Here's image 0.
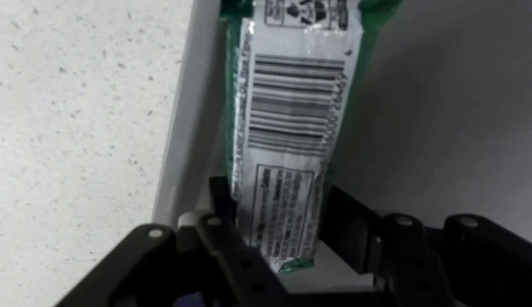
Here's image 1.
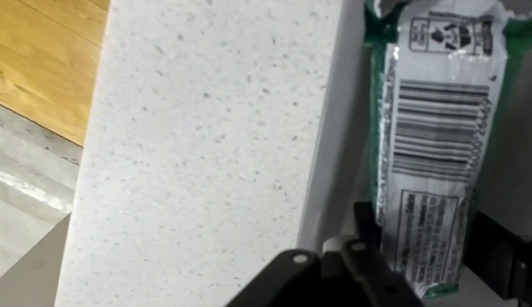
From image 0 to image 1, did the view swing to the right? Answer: no
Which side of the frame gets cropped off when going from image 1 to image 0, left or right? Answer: left
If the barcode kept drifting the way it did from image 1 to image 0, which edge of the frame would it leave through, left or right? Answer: left
